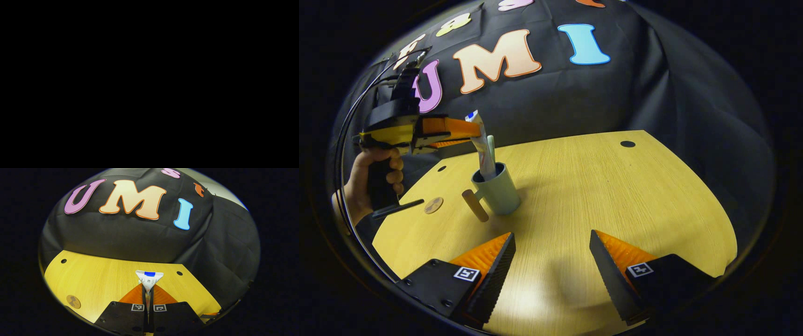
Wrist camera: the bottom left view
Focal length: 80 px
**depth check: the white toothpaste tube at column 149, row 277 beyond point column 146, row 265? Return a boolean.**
false

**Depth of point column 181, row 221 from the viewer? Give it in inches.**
18.4in

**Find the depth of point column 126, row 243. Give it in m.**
0.445m

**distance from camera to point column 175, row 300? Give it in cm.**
7.9cm

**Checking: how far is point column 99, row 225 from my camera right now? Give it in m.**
0.330m

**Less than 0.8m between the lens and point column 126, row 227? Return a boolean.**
true

